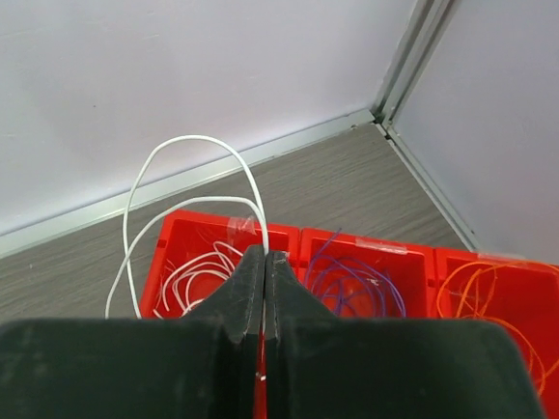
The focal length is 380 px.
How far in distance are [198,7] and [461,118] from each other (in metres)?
0.317

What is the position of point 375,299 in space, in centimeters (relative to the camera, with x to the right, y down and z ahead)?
(9.8, 9.2, 38.6)

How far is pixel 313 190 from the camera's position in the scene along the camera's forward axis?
0.448 meters

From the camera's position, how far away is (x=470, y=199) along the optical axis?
0.478 meters

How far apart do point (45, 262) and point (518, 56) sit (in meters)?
0.503

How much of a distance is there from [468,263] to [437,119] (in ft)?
0.716

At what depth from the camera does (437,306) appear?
0.308 m

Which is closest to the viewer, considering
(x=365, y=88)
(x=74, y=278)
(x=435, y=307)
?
(x=435, y=307)

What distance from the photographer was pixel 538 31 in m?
0.337

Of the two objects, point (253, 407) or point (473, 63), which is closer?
point (253, 407)

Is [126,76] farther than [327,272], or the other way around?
[327,272]

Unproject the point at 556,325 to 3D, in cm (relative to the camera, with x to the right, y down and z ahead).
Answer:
(23.8, 10.0, 32.4)

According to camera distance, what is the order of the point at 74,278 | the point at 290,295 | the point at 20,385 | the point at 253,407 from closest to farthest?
the point at 20,385
the point at 253,407
the point at 290,295
the point at 74,278

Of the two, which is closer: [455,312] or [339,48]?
[455,312]

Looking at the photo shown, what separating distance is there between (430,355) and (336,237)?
30.0 centimetres

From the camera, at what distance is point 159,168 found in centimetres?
43.1

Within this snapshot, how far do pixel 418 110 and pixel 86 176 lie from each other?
0.411 m

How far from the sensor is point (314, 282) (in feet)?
1.233

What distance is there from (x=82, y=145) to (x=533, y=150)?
43.8cm

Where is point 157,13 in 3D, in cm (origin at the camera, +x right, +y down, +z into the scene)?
(-9.1, -14.7, 28.3)

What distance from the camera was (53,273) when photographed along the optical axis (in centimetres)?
37.0

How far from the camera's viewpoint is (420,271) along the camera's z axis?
333 mm

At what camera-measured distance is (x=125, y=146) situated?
0.378m
